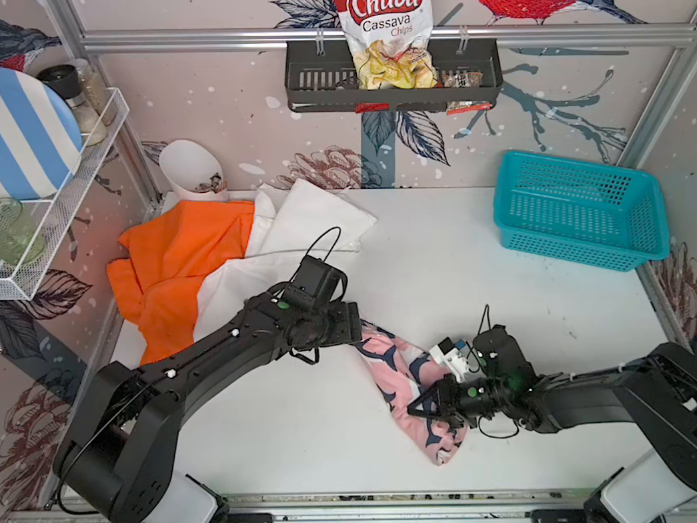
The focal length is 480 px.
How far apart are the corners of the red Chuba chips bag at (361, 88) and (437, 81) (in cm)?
14.0
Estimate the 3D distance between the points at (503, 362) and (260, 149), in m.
0.767
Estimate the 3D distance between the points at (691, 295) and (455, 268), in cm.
48.2
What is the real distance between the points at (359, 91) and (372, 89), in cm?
4.1
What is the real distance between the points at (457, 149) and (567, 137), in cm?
26.8
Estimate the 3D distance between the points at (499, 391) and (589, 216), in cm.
62.3
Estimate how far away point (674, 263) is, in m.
1.060
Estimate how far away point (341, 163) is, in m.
1.235
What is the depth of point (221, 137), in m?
1.154
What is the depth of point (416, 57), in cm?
89.6
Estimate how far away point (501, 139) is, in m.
1.192
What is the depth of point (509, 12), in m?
0.956
